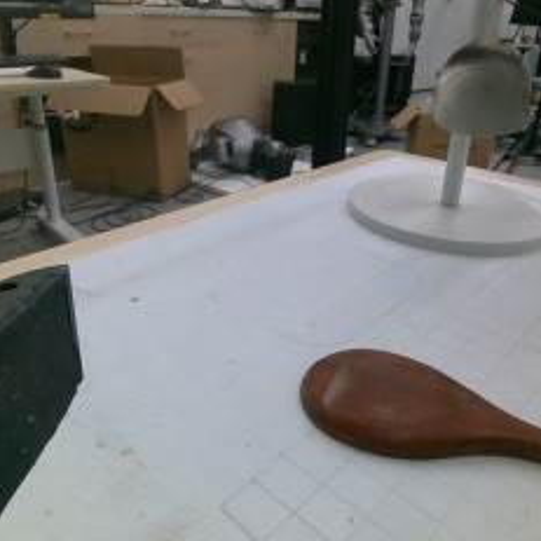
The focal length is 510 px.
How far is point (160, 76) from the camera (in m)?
2.373
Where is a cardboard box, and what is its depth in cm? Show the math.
Pixel: (125, 146)
Edge pixels: (122, 192), (127, 47)
Apparent span = sqrt((127 - 122)**2 + (192 - 47)**2) = 145 px
Actual span ~ 67.6 cm
Depth = focal length * actual span / apparent span = 510 * 67.6 / 145 = 237.8 cm
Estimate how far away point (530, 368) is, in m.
0.303
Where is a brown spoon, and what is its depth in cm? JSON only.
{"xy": [385, 403], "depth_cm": 25.2}
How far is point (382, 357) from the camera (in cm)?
29.0
